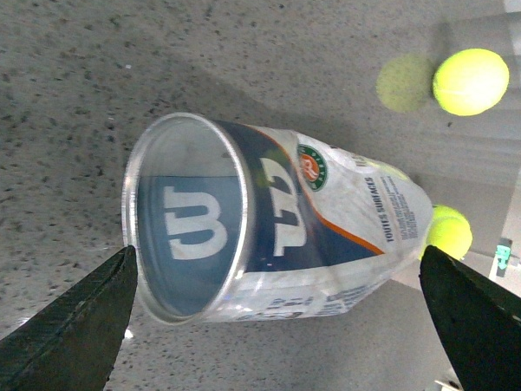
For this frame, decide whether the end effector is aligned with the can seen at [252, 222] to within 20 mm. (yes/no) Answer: yes
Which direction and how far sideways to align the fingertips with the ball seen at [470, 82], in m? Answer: right 0.219 m
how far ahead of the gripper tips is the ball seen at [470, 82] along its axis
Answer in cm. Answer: ~27.3 cm
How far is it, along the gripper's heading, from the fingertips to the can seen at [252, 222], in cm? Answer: ~1.1 cm
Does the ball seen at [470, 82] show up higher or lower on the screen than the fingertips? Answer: higher
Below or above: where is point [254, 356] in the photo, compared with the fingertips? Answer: below
